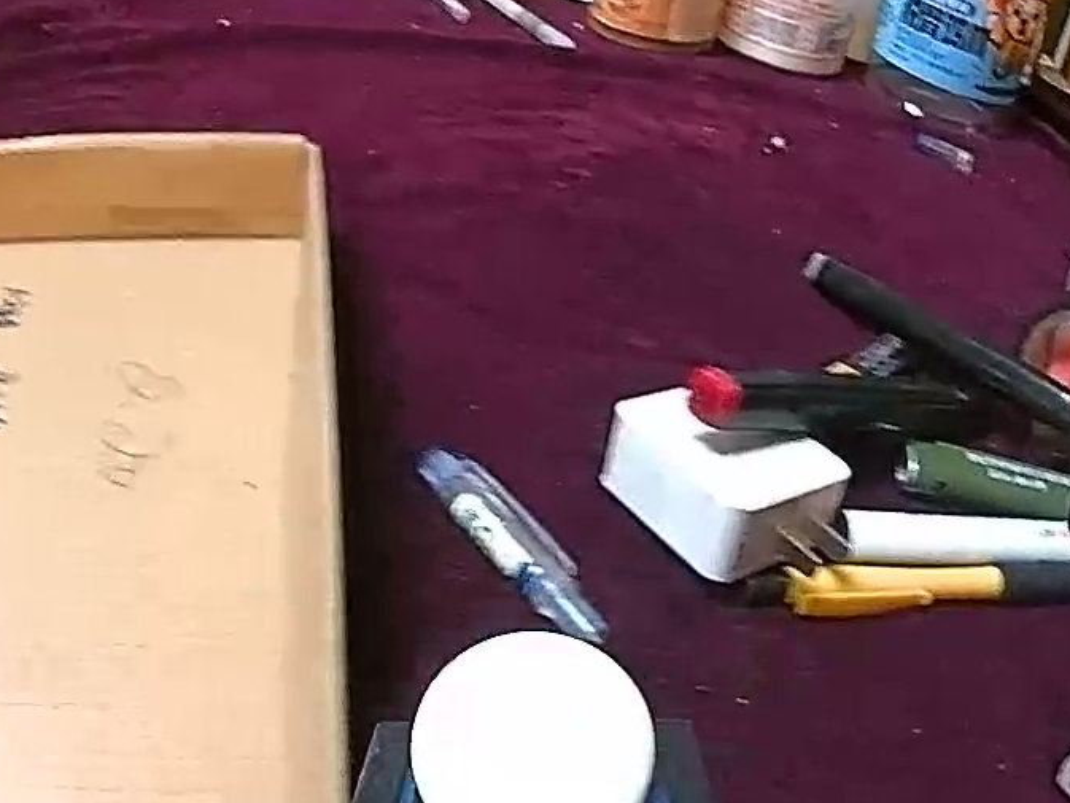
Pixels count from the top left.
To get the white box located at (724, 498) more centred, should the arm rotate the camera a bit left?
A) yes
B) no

B

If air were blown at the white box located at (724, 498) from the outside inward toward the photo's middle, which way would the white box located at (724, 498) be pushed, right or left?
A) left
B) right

A

